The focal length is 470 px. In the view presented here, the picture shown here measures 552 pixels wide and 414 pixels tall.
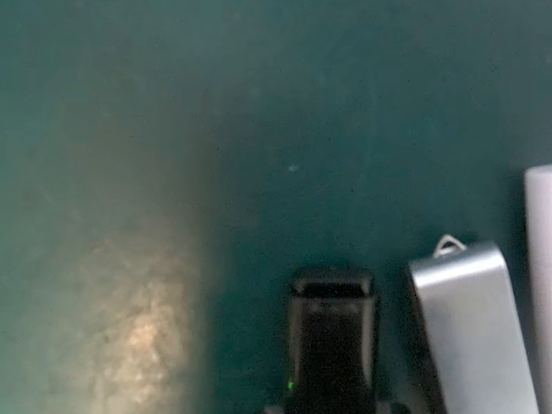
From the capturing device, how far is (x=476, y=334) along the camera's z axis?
0.084 meters

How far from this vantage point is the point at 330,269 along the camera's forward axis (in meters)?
0.090

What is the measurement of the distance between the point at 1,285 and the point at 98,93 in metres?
0.039

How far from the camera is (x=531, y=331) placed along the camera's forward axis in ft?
0.302

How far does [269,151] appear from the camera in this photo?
0.089 m

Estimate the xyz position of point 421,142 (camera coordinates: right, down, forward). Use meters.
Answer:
(0.028, -0.012, 0.088)

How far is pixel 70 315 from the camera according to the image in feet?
0.310

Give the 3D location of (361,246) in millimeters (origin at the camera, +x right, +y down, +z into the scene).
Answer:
(17, 7, 91)

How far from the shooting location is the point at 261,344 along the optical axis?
9.4 cm

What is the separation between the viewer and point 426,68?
8.6 centimetres

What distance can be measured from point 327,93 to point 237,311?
0.141ft

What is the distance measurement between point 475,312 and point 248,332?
1.70 inches

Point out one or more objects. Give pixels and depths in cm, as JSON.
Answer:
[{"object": "silver swivel drive", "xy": [475, 358], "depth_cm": 8.5}, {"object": "black flash drive", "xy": [331, 352], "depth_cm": 8.5}]

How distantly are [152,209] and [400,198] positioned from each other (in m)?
0.048

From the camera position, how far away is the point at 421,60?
3.37 inches
